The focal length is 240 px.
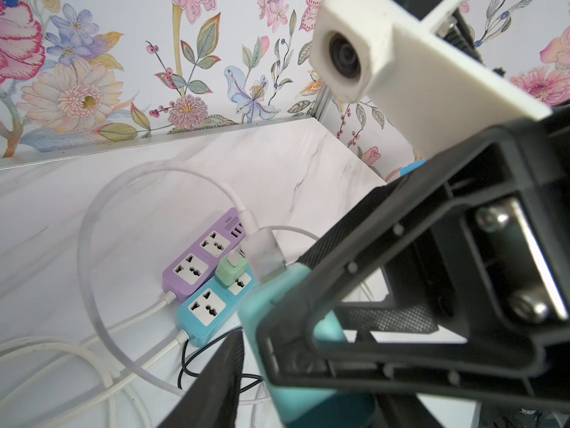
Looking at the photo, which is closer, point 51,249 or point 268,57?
point 51,249

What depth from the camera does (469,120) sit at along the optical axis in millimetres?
78

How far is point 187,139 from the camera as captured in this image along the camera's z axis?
54.5 centimetres

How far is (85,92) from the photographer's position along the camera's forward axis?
0.42m

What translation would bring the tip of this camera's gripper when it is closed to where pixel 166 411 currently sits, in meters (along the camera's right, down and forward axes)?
(-0.132, 0.148, 0.172)

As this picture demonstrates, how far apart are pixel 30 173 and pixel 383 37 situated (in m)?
0.52

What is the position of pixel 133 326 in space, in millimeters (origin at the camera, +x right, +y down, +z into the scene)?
(-182, 127, 306)

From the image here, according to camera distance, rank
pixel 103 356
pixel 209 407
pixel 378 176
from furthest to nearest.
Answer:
pixel 378 176 > pixel 103 356 > pixel 209 407

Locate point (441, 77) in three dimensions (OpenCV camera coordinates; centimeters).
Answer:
(5.2, -4.2, 7.5)

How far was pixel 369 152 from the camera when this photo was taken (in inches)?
30.91

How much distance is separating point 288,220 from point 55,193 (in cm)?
36.7

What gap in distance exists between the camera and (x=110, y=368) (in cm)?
27.7

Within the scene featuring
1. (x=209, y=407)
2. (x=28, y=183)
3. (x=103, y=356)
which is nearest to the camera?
(x=209, y=407)

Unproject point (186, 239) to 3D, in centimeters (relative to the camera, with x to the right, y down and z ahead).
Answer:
(-15.6, 3.8, 39.6)

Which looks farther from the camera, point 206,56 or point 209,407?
point 206,56

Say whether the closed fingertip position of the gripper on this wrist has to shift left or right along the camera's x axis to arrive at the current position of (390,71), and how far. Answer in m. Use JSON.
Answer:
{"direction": "right", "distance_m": 0.032}

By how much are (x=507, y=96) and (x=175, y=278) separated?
1.144 ft

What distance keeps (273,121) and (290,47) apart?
0.19 meters

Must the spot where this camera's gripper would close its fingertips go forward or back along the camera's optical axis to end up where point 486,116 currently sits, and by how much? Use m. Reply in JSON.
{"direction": "back", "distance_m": 0.023}

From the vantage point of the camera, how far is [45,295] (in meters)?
0.30

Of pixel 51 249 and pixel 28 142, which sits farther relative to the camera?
pixel 28 142

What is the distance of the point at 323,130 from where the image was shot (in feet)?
2.55

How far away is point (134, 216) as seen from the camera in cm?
39.4

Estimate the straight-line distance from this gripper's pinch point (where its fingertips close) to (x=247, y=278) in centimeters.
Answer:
26.2

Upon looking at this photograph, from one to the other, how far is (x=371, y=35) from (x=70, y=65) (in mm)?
494

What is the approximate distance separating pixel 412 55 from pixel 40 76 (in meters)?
0.51

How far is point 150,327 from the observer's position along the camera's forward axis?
310 mm
